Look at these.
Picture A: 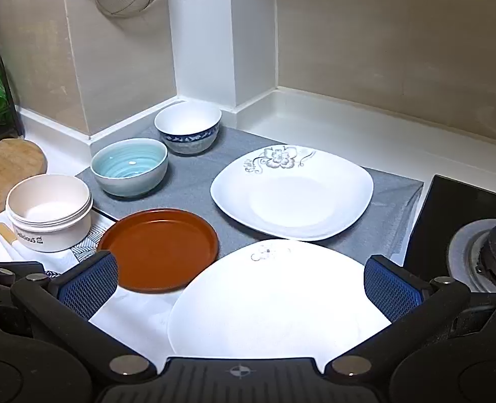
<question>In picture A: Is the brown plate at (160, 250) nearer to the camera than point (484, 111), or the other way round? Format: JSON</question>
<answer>{"result": "brown plate at (160, 250)"}</answer>
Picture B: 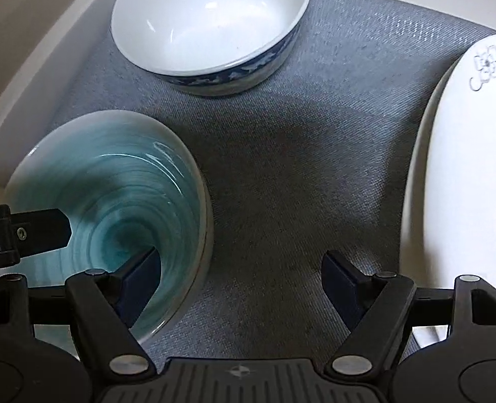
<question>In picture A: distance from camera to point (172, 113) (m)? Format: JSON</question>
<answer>{"result_m": 0.68}</answer>
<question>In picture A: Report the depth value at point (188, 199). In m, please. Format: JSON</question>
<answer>{"result_m": 0.55}</answer>
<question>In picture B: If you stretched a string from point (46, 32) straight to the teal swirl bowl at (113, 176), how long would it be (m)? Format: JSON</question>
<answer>{"result_m": 0.12}</answer>
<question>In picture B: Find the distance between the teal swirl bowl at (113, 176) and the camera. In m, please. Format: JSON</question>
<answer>{"result_m": 0.20}</answer>
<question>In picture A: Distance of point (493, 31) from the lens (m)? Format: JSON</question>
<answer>{"result_m": 0.48}</answer>
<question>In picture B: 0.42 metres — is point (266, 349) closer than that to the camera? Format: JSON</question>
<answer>{"result": true}</answer>
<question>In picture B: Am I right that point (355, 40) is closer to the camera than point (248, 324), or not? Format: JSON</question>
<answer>{"result": false}</answer>
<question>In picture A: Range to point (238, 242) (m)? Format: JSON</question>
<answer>{"result_m": 0.47}</answer>
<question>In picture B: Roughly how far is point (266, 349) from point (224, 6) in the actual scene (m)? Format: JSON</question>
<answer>{"result_m": 0.21}</answer>
